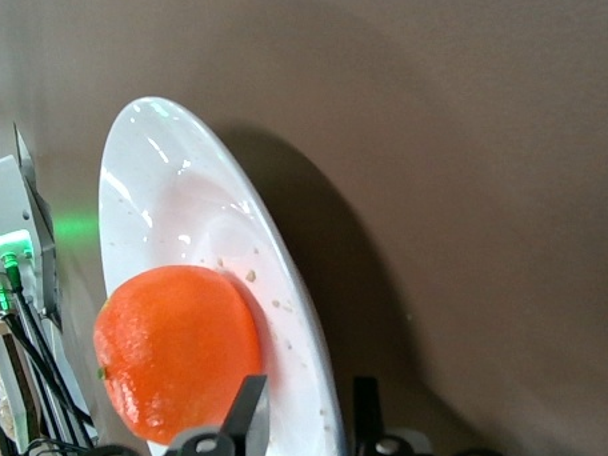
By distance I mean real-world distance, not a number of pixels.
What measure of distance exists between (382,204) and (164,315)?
99 millimetres

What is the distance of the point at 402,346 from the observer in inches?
6.14

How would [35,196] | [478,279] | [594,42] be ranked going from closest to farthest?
[594,42]
[478,279]
[35,196]

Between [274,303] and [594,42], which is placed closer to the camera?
[594,42]

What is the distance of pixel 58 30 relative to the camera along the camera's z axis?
16.46 inches

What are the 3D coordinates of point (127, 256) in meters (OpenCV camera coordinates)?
(-0.092, 0.015, 0.279)

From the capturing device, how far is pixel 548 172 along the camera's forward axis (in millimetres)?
106

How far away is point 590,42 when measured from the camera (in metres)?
0.09

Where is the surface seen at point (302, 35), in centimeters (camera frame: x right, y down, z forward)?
(0.0, -6.3, 16.7)

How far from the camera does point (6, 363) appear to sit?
1.50m

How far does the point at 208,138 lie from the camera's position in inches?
6.43

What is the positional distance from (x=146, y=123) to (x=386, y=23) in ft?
0.38

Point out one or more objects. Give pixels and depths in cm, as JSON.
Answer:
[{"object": "plate", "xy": [183, 206], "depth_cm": 23.7}, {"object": "orange", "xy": [175, 346], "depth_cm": 19.8}]

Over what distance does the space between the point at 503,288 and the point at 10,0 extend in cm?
61.7

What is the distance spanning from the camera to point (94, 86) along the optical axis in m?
0.37

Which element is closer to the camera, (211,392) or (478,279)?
(478,279)

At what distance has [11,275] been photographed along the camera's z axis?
653mm

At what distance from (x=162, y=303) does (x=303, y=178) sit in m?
0.07
